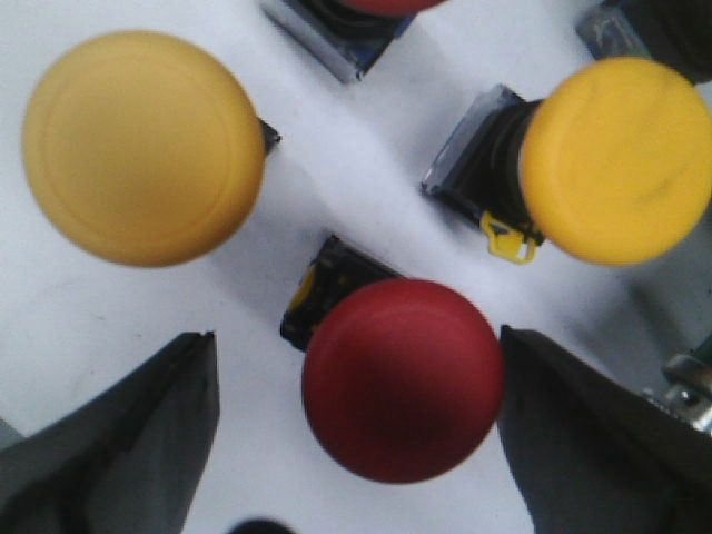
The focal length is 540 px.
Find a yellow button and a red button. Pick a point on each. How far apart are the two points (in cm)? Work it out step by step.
Yellow button: at (145, 145), depth: about 8.9 cm
Red button: at (404, 377), depth: about 9.9 cm
Difference in the image plane: about 5.9 cm
Depth difference = 9.9 - 8.9 = 1.0 cm
Straight-line distance = sqrt(difference in the image plane^2 + depth difference^2) = sqrt(5.9^2 + 1.0^2) = 6.0 cm
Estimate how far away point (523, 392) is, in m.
0.105
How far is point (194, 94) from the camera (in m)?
0.089
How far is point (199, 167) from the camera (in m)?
0.090
